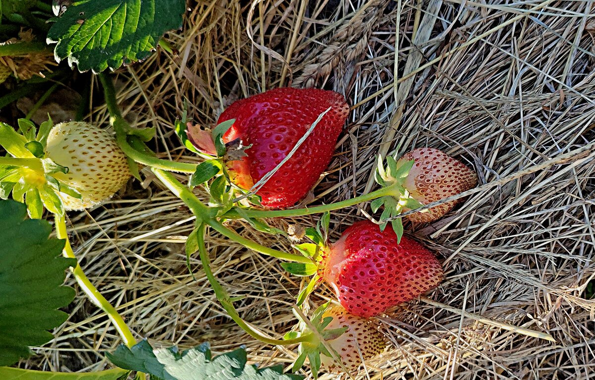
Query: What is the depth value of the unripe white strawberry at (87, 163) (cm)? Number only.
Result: 22.3
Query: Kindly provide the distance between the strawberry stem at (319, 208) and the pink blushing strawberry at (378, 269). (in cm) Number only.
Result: 3.4
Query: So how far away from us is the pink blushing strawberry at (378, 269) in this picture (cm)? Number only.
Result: 22.3
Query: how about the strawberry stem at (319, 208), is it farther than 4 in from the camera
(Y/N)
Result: Y
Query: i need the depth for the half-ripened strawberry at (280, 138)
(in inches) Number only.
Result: 8.7
